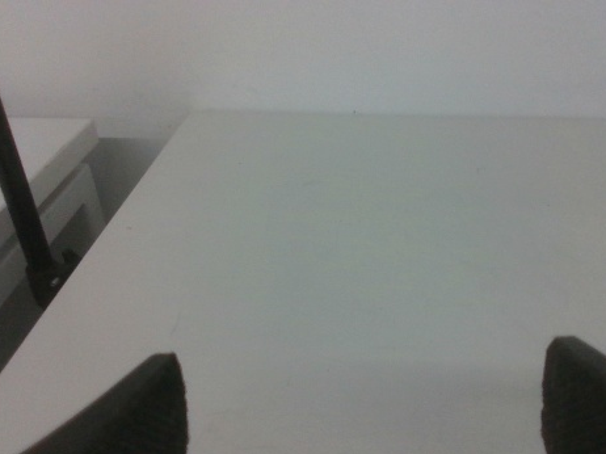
The approach depth from the fingertips to the thin black pole seen at (x=3, y=158) is about 28.2 cm.
The left/right gap between the gripper fingers and the thin black pole seen at (x=3, y=158) measures 22.8 cm left.
